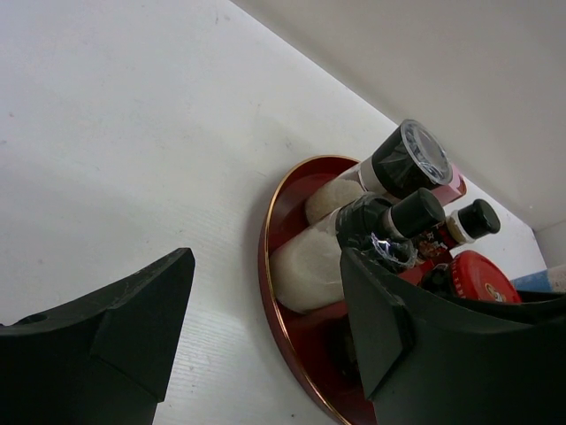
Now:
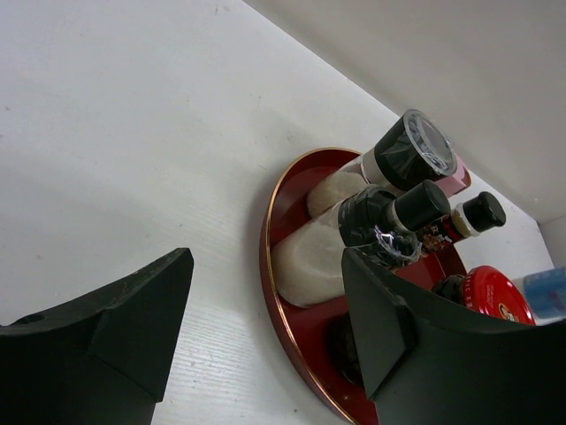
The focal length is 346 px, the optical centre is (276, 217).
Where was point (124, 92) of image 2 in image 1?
[126, 99]
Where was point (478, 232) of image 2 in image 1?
[473, 239]
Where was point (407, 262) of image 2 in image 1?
[403, 269]
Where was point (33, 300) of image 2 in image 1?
[35, 304]
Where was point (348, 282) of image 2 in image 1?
on the gripper
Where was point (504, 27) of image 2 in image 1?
[499, 38]
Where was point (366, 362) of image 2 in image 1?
on the gripper
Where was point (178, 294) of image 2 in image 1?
on the gripper
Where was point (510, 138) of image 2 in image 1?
[506, 147]
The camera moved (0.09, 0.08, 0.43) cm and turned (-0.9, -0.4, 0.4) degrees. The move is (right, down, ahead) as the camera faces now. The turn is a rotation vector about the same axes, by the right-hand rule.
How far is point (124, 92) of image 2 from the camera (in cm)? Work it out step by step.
Same point in image 1: (126, 99)
Lens distortion: small
With the camera's turn undone = (126, 99) rotated by (0.9, 0.4, -0.4) degrees = (127, 94)
Parallax in x = 127 - 124 = 3 px, too small to triangulate
Depth by eye ~ 29.5 cm
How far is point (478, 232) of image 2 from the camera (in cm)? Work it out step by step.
Same point in image 1: (473, 239)
Lens distortion: small
With the camera's turn undone = (473, 239) rotated by (0.9, 0.4, -0.4) degrees = (476, 232)
Parallax in x = 476 - 478 = -2 px, too small to triangulate
Depth by eye ~ 36.7 cm
